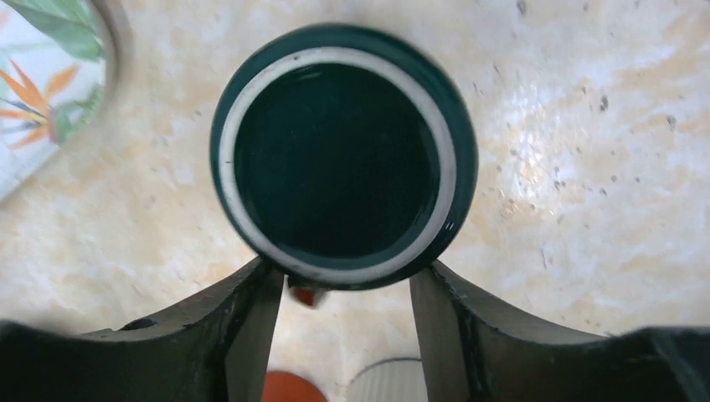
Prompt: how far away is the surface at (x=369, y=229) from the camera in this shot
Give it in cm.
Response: 10.9

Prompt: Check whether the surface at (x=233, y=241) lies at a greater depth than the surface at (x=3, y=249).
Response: no

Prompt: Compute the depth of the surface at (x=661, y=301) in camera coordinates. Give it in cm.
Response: 18.6

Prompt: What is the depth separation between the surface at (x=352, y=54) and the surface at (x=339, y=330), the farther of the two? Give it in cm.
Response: 13.3

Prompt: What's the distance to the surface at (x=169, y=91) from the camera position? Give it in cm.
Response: 19.4

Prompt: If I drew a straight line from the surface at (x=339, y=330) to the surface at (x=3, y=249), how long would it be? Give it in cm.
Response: 24.5

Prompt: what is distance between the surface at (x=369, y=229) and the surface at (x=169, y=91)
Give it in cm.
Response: 15.1

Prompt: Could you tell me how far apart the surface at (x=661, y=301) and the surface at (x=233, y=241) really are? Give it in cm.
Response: 23.7

